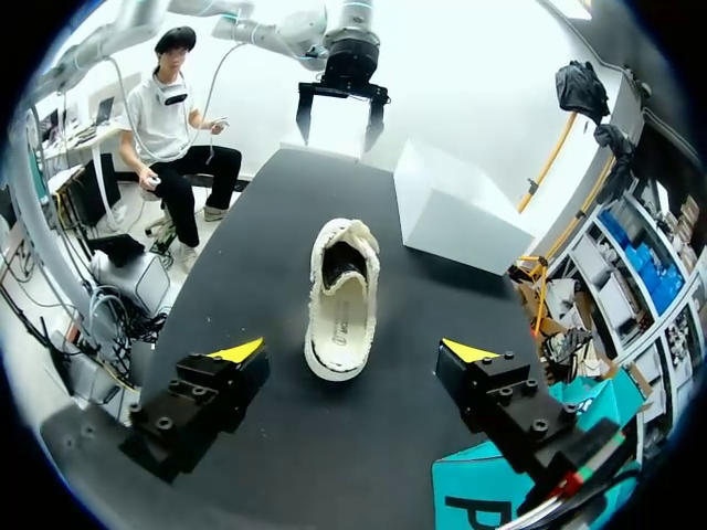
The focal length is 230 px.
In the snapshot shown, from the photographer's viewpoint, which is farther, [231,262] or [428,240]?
[428,240]

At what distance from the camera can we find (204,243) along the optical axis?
4.071 feet

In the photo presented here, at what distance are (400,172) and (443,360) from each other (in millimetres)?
637

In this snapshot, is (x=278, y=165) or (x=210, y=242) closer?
(x=210, y=242)

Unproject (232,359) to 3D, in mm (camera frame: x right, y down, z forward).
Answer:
(-45, 36, 72)

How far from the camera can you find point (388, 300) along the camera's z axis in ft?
1.194

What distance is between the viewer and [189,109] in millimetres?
762

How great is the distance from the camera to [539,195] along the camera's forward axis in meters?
1.626

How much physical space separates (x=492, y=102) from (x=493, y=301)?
4.652 ft

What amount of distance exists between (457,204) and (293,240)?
306 mm

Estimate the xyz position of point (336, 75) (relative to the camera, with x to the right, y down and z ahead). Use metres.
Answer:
(-0.027, -0.272, 0.255)

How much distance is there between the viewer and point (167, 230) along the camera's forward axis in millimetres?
1098

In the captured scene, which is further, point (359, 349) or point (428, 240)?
point (428, 240)

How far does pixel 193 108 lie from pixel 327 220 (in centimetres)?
111.8

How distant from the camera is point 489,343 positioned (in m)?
0.352

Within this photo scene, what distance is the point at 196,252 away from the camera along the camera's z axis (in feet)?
3.818

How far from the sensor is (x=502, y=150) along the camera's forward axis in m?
1.279
